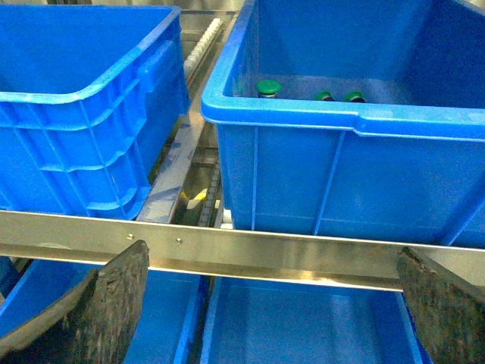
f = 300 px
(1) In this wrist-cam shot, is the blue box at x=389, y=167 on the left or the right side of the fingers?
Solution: It's right for the blue box at x=389, y=167.
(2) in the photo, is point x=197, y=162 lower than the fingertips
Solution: No.
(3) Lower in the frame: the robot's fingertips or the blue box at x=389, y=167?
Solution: The robot's fingertips are lower in the frame.
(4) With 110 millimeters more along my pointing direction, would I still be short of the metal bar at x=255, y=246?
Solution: Yes
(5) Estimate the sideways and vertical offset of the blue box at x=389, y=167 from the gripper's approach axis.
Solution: The gripper should go 11 centimeters right and 4 centimeters down.
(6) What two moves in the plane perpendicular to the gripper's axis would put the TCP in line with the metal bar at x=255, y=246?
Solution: It's 1 centimeter right and 14 centimeters down.
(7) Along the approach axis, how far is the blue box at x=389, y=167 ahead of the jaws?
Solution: 14 centimeters or so.
